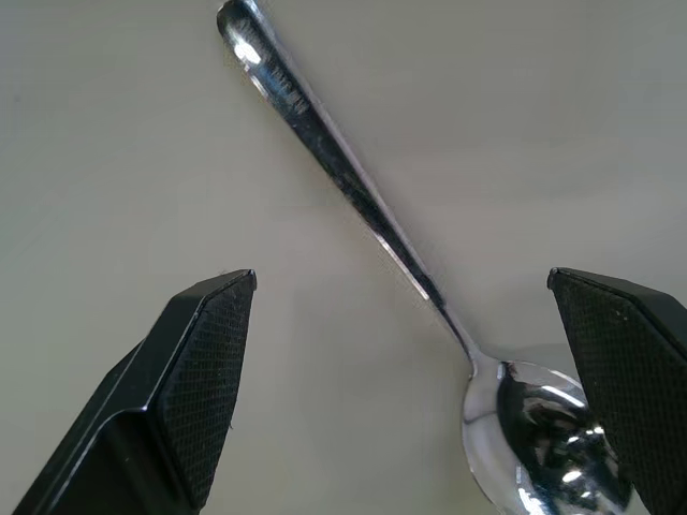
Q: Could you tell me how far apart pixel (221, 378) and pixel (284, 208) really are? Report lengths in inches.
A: Roughly 2.0 in.
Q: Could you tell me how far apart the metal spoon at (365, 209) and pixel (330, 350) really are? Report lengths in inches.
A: Roughly 1.6 in.
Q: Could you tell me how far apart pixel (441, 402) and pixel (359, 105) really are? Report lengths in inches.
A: Roughly 3.4 in.
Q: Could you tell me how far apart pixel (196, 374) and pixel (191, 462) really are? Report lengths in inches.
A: Roughly 0.5 in.
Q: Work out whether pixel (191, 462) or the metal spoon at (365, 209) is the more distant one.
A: The metal spoon at (365, 209).
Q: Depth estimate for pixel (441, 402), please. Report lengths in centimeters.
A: Roughly 12.3 cm.
